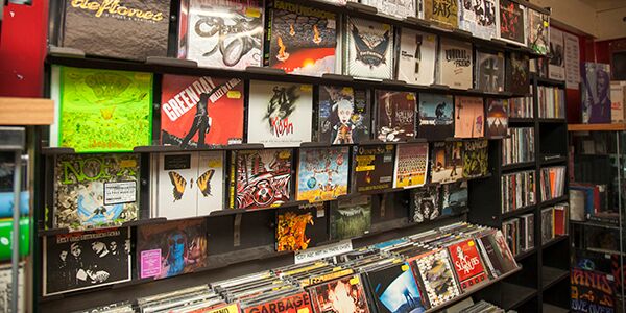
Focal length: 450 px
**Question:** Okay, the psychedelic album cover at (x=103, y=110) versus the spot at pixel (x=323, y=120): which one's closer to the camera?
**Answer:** psychedelic album cover at (x=103, y=110)

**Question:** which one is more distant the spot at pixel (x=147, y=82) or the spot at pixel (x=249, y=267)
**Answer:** spot at pixel (x=249, y=267)

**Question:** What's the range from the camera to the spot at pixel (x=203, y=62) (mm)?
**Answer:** 708

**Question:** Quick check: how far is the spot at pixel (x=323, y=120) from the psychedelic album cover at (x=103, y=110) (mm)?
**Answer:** 388

